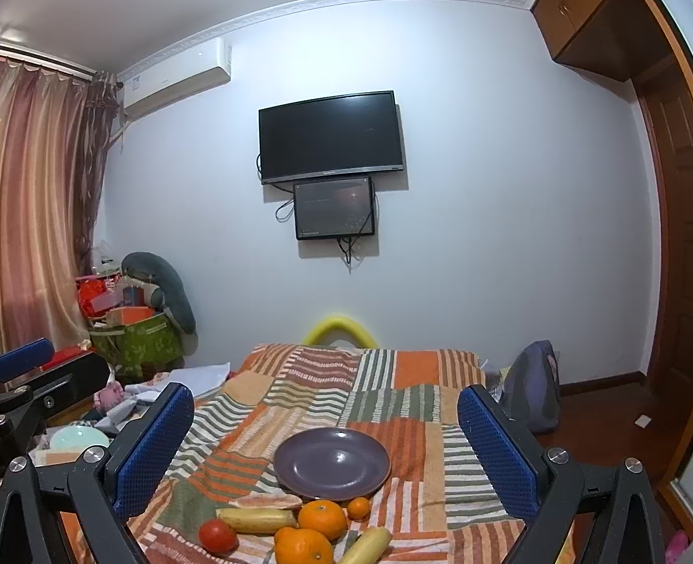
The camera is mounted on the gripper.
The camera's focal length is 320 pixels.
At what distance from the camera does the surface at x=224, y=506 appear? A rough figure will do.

approx. 35 cm

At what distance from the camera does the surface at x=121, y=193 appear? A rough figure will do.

approx. 176 cm

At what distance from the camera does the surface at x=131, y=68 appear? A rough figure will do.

approx. 157 cm

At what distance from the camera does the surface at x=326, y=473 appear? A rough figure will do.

approx. 45 cm

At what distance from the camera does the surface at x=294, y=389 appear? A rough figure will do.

approx. 74 cm

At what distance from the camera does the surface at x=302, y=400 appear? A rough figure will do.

approx. 69 cm

